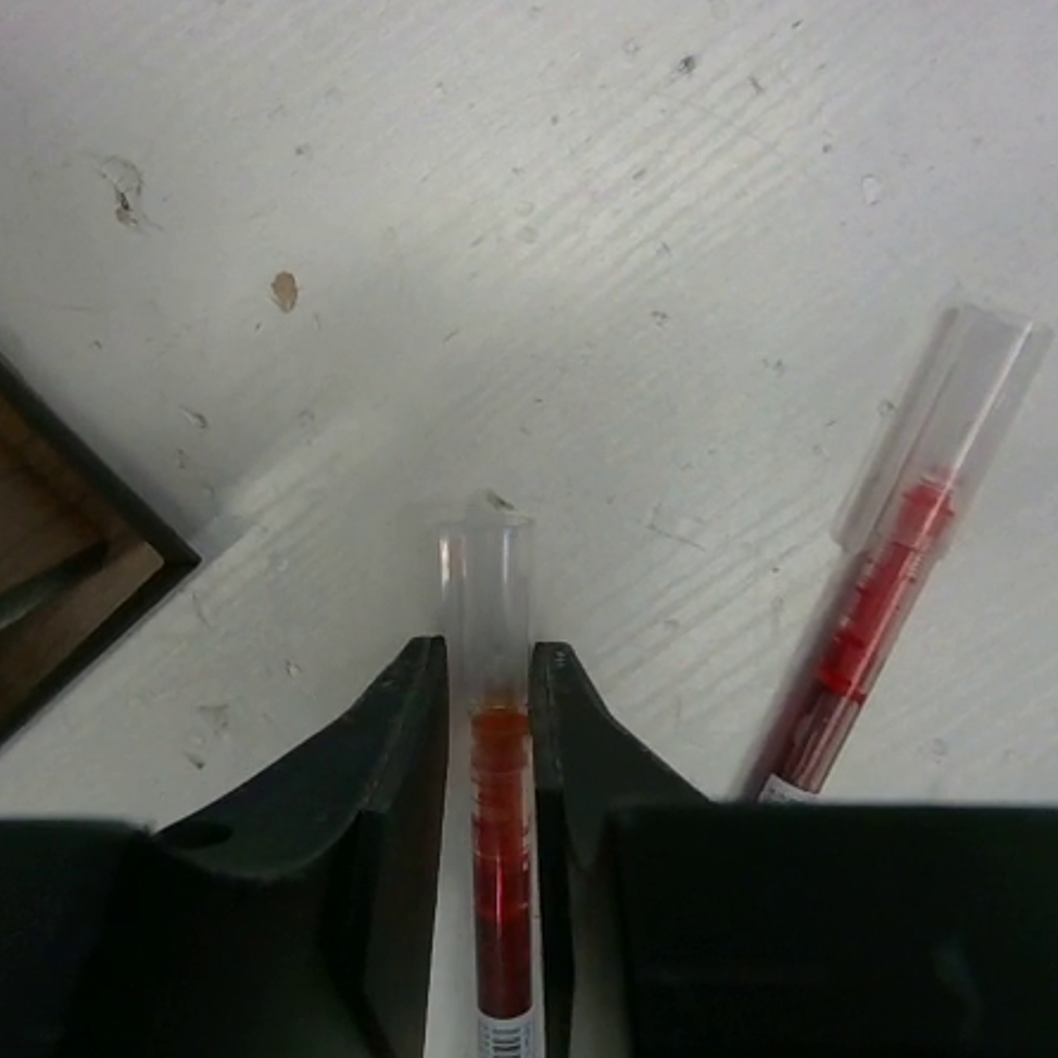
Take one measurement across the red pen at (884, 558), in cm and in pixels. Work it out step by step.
True size ≈ 1.7 cm
Edges: (834, 532), (925, 579)
Size in pixels = √((925 − 834)² + (579 − 532)²) = 102 px
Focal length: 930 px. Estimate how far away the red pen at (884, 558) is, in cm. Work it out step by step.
Depth = focal length × true size / size in pixels = 930 × 1.7 / 102 = 15.5 cm
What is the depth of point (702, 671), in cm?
15.8
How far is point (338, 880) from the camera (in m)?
0.061
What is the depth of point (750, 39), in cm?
13.8
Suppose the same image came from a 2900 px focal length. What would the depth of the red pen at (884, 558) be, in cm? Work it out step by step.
Depth = focal length × true size / size in pixels = 2900 × 1.7 / 102 = 48.3 cm
